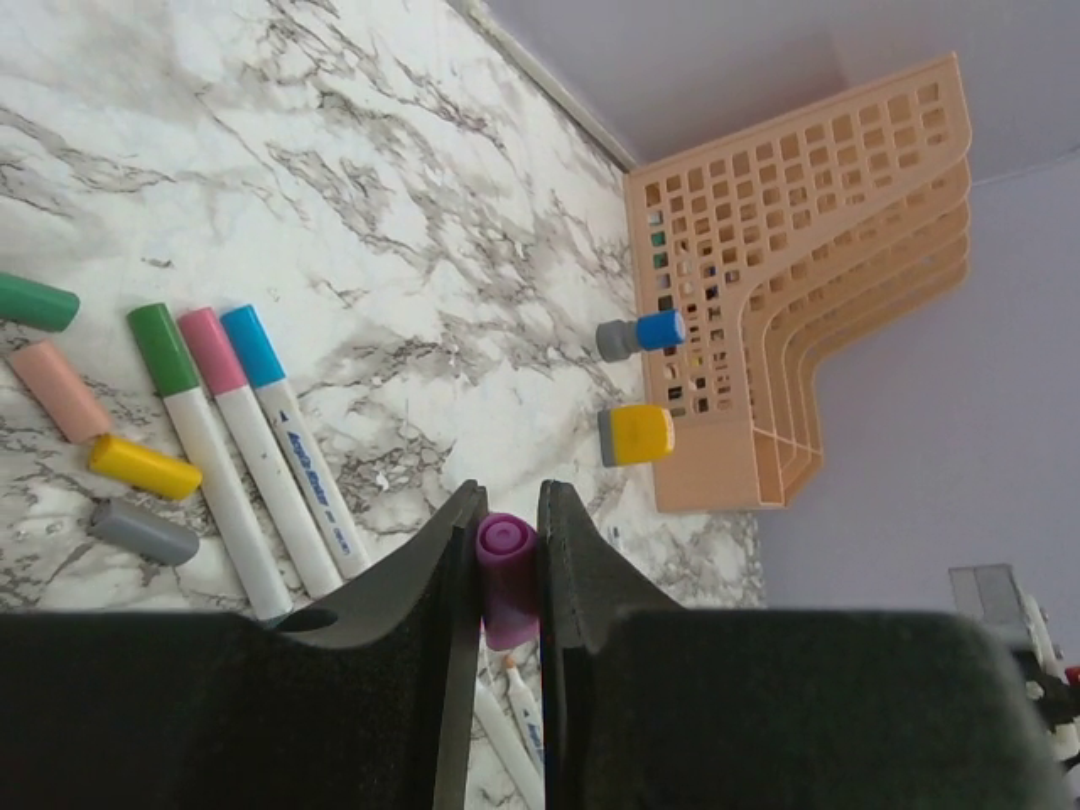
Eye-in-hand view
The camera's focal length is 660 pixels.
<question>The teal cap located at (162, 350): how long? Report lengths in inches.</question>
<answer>1.2 inches</answer>
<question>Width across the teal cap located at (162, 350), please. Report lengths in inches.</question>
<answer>0.5 inches</answer>
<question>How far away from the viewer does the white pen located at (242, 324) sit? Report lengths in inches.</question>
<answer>9.6 inches</answer>
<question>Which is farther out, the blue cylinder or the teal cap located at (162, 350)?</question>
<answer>the blue cylinder</answer>
